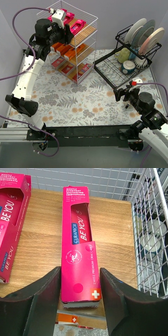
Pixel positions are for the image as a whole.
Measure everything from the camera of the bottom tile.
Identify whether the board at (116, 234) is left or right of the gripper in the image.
right
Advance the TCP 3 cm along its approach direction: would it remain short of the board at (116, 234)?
Yes
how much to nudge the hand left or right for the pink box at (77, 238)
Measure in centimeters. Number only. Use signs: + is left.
0.3
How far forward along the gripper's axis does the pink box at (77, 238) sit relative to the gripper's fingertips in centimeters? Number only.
3.0
